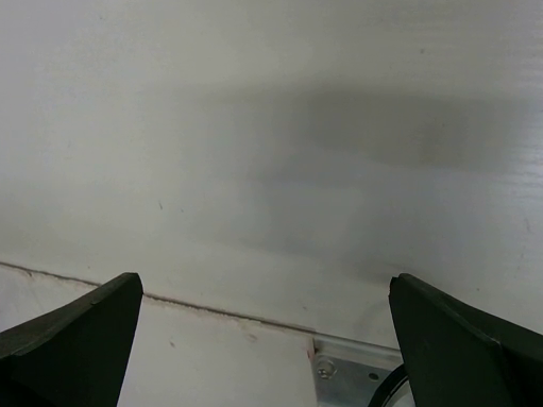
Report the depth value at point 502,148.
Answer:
172 mm.
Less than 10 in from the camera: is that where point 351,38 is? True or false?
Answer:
true
